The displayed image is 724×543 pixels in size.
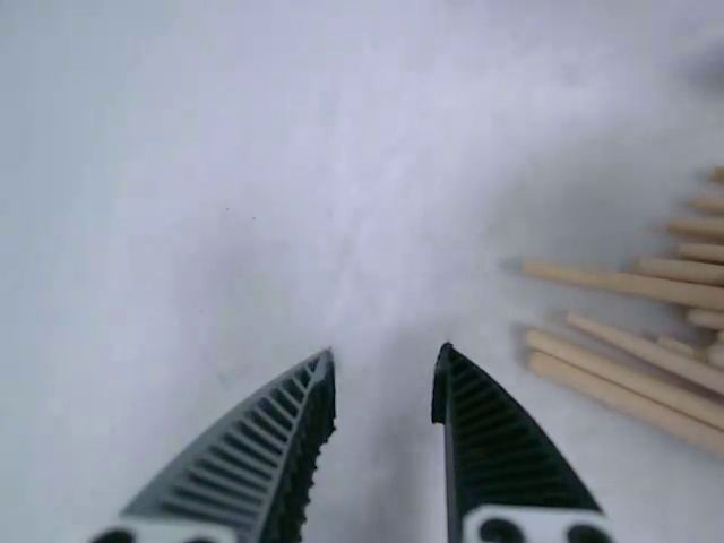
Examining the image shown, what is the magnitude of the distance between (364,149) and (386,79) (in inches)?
1.22

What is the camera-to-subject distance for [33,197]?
241mm

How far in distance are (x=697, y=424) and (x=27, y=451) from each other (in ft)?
0.708

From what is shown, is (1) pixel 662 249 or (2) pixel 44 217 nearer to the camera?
(1) pixel 662 249

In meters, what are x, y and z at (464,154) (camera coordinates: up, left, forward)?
(0.039, -0.034, 0.172)

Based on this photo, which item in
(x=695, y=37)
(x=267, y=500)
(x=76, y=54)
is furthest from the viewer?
(x=76, y=54)

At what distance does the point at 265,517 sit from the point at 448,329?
0.086m

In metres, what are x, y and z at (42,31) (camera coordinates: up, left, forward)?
(0.139, 0.185, 0.294)

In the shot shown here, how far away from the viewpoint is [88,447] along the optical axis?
180mm

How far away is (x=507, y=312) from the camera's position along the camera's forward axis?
149mm

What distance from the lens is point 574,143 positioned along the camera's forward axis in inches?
6.33

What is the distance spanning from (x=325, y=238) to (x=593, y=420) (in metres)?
0.100

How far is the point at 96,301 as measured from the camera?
0.204 metres

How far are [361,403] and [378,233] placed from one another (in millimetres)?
56

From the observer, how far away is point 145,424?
0.577ft

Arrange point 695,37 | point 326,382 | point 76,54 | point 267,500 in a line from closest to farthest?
point 267,500 → point 326,382 → point 695,37 → point 76,54

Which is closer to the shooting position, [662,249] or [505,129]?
[662,249]

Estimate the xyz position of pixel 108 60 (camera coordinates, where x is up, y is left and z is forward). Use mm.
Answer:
(107, 129, 261)

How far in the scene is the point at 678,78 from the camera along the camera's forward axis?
0.515ft

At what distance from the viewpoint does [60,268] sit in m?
0.217

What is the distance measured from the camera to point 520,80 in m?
0.175

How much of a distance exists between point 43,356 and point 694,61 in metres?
0.252

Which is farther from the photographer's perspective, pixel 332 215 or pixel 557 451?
pixel 332 215
